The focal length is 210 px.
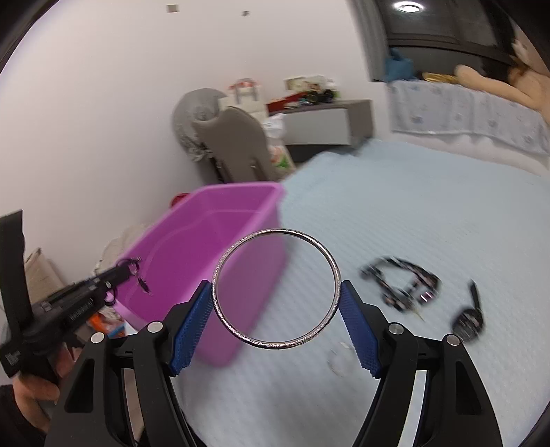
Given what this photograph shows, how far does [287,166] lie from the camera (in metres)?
1.052

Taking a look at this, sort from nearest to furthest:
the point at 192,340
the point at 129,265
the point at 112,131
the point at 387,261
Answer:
the point at 192,340
the point at 129,265
the point at 387,261
the point at 112,131

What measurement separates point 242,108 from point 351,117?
556mm

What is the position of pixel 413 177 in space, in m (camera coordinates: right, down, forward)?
(0.532, -0.182, 0.684)

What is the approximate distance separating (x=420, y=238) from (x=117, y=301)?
2.078 feet

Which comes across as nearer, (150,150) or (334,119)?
(334,119)

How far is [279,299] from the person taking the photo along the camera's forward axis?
415mm

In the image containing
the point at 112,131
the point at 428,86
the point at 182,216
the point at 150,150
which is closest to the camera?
the point at 182,216

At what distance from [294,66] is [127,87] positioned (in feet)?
3.674

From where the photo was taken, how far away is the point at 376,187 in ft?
2.247

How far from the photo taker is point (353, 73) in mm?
1013

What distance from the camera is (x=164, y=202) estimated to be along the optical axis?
1281 mm

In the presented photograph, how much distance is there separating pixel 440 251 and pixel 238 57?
1.900 meters

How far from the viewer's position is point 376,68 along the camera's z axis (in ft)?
3.181

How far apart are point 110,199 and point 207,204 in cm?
93.6

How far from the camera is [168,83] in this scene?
3.516ft

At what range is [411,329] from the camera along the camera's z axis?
0.280 meters

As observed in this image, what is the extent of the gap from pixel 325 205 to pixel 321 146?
0.587 meters

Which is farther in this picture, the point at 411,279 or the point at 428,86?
the point at 428,86

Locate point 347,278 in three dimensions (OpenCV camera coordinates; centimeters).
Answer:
(14.9, 11.3, 41.5)

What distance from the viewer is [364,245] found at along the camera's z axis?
0.479 m

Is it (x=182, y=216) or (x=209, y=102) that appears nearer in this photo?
(x=182, y=216)

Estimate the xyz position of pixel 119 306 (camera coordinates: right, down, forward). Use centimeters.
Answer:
(-22.5, 11.6, 22.9)
